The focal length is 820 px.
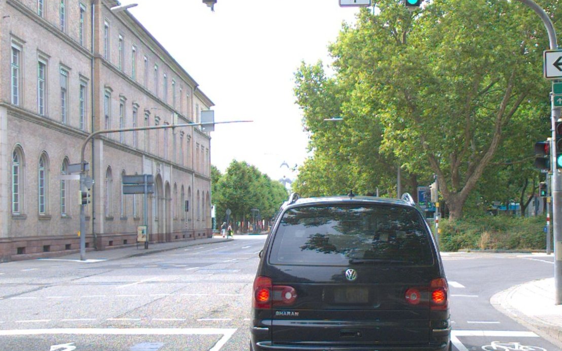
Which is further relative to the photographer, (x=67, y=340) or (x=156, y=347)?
(x=67, y=340)

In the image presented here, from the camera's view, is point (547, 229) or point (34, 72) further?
point (34, 72)

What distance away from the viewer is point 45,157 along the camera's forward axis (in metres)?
38.4

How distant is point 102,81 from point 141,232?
8.70 meters

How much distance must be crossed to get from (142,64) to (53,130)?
59.1ft

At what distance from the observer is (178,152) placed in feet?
224

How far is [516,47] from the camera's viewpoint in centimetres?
3258

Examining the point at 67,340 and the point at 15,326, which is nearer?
the point at 67,340

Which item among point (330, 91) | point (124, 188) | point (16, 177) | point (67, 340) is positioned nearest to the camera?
point (67, 340)

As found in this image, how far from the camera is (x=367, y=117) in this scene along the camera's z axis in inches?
2098

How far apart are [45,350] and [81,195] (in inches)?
1055

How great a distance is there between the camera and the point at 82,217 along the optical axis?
43322mm

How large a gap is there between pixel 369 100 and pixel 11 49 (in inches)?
724

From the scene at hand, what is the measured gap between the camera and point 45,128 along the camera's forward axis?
38147 millimetres

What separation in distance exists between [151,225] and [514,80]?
31.8 m

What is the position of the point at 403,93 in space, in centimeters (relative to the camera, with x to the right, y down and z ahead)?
(529, -340, 3542)

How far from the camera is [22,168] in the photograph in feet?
117

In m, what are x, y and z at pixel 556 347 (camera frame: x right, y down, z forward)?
(3.41, 2.03, 9.87)

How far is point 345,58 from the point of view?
3704 centimetres

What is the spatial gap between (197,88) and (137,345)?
6711cm

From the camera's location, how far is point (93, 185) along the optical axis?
1456 inches

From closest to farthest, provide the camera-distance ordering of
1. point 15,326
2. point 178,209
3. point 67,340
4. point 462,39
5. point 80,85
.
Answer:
1. point 67,340
2. point 15,326
3. point 462,39
4. point 80,85
5. point 178,209

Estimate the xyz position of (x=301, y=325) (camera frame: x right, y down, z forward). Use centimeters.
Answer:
(16, 112, 641)
